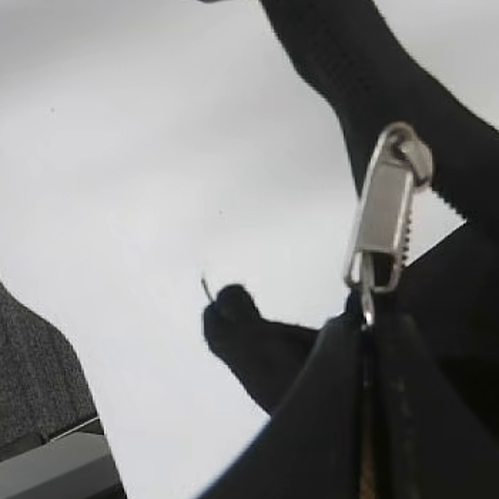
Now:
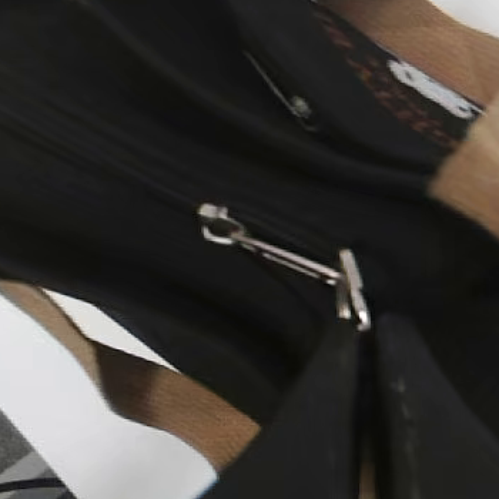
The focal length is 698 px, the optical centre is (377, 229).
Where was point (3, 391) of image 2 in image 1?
[136, 477]
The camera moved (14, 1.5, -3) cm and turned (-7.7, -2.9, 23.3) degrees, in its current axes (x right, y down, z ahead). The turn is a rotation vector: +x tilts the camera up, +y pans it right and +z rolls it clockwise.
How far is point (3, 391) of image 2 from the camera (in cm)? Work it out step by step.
Match in image 1: (136, 477)
Lens distortion: small
Without the rotation = (136, 477) rotated by (7.7, 2.9, -23.3) degrees = (276, 438)
Shift in x = 276 - 3 = 273 px
Pixels from centre = 276 - 377 = -101 px
Depth = (focal length · move right - pixels from centre · move ahead) / shift = (698 · 14 - (-101) · (-3)) / 273 = (9772 - 303) / 273 = 9469 / 273 = 34.7 cm
